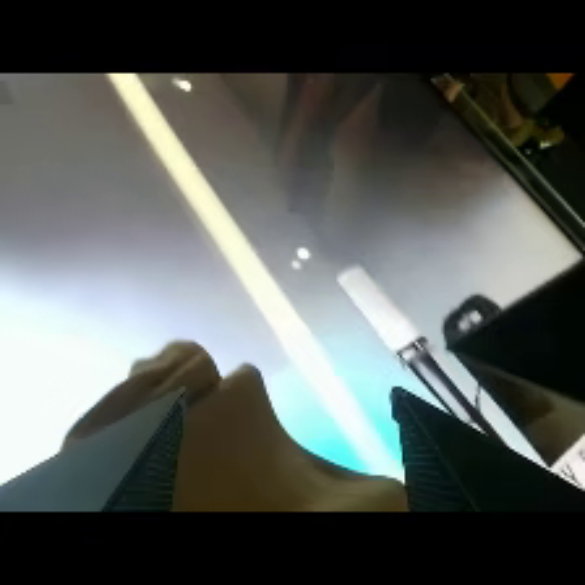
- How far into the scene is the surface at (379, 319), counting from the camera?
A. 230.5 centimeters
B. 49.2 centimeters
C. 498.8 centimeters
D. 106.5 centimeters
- B
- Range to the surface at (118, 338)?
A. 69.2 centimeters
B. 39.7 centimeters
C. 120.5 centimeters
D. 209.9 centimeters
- B
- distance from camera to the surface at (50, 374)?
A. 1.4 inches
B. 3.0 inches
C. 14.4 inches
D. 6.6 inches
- C
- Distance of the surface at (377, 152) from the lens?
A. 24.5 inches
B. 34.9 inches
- A
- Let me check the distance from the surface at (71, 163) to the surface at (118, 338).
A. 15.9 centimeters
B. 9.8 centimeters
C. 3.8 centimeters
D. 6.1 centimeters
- A
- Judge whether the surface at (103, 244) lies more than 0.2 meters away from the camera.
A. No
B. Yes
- B
